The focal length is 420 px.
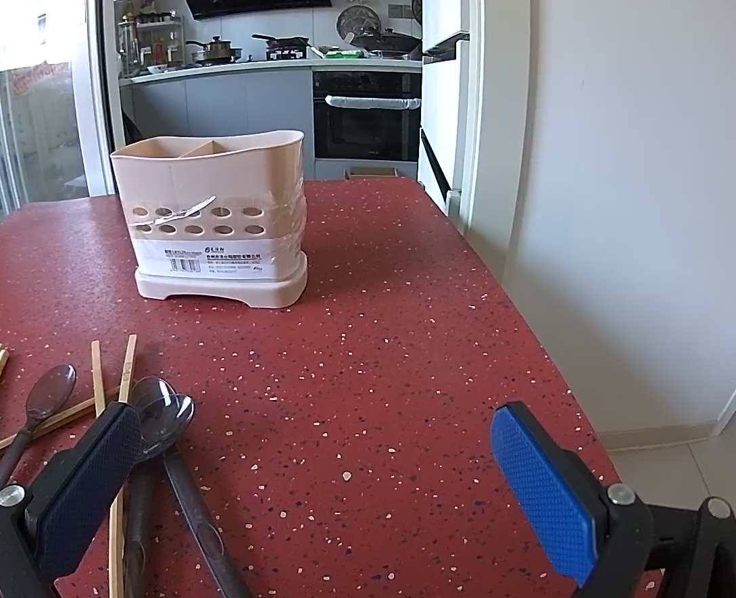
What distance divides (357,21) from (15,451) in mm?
2466

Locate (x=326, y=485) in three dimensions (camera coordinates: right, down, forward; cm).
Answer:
(-2.1, 10.6, 21.9)

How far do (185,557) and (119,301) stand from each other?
27.6 centimetres

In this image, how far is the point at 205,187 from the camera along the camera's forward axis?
28.3 centimetres

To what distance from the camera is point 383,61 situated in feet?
5.582

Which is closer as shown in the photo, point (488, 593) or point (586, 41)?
point (488, 593)

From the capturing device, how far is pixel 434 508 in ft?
0.676

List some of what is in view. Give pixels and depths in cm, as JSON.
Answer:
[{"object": "dark spoon handle", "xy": [136, 536], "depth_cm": 16.3}]

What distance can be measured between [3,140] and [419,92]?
169.3 centimetres

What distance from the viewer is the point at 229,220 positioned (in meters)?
0.304

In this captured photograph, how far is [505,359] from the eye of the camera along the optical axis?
30.8 cm

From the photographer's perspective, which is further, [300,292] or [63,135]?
[63,135]

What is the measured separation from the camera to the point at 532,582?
0.164m

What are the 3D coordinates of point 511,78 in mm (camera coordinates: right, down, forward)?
(192, -275, 454)

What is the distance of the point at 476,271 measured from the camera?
0.422 metres

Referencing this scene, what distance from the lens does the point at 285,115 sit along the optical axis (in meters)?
1.851

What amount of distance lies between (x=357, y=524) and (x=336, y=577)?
0.034 metres

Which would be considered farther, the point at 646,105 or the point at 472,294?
the point at 646,105
